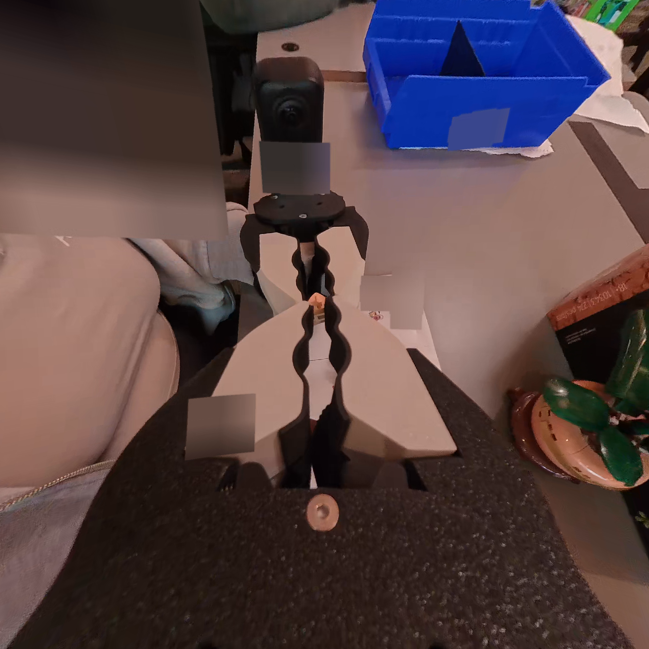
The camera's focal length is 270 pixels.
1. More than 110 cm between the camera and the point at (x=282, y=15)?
No
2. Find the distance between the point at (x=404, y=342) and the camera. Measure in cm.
Approximately 31.0 cm
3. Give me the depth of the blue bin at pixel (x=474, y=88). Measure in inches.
Approximately 13.9 in
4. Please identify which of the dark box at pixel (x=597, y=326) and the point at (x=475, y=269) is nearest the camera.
The dark box at pixel (x=597, y=326)
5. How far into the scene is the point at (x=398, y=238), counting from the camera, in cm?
Approximately 37.0 cm
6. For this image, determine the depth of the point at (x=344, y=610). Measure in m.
Approximately 0.039 m
